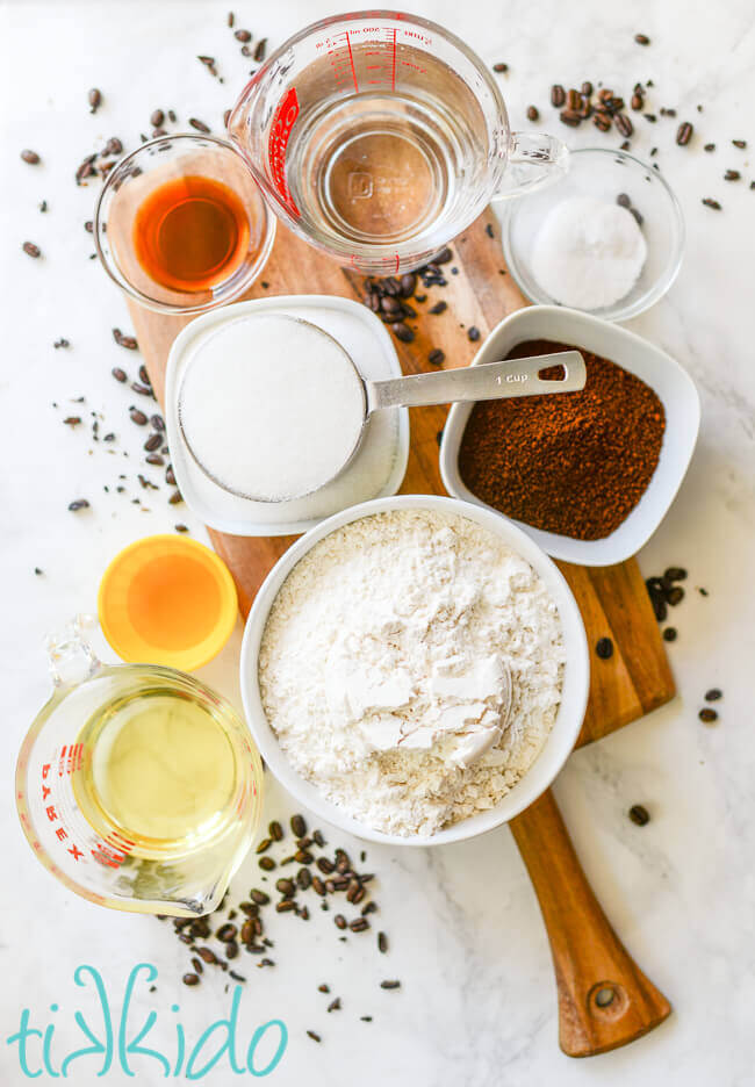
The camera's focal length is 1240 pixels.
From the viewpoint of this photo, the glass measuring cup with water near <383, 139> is 0.55 metres away.
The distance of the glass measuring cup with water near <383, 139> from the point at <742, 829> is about 0.37 metres.
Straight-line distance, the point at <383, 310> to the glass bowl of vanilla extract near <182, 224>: 0.10 metres.
